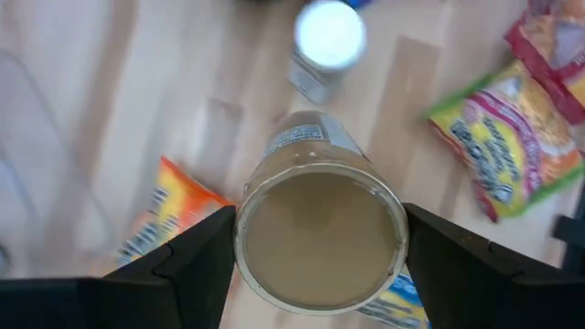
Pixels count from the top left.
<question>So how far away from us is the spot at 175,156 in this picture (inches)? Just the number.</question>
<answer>12.0</answer>
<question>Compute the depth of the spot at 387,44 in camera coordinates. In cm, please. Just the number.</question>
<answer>31.0</answer>
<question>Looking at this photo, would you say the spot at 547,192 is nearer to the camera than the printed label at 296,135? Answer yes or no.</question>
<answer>No.</answer>
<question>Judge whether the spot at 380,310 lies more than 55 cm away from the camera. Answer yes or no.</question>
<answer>No.</answer>
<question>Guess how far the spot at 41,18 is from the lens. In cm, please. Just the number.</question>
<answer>29.7</answer>
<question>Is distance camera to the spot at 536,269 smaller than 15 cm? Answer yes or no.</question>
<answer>Yes.</answer>
